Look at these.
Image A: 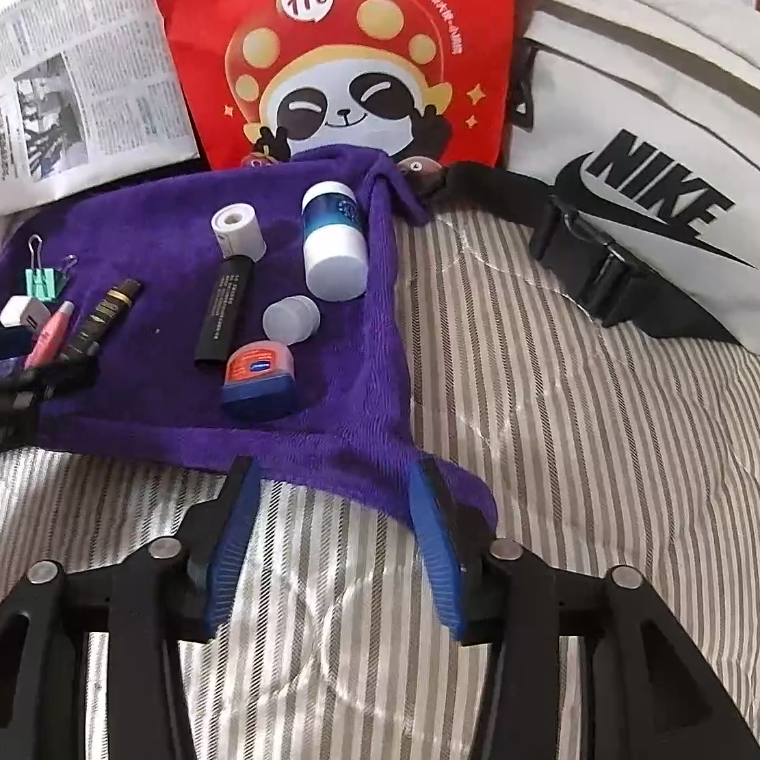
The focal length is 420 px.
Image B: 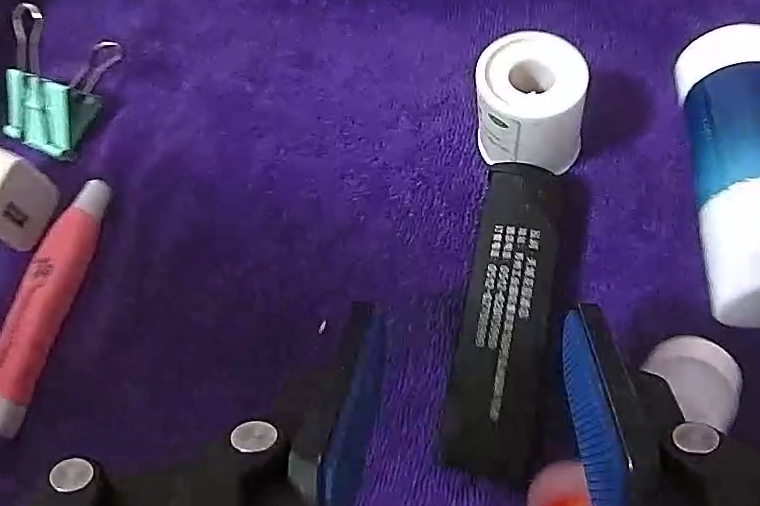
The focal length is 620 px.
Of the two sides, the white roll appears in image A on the left.
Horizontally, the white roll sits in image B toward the right.
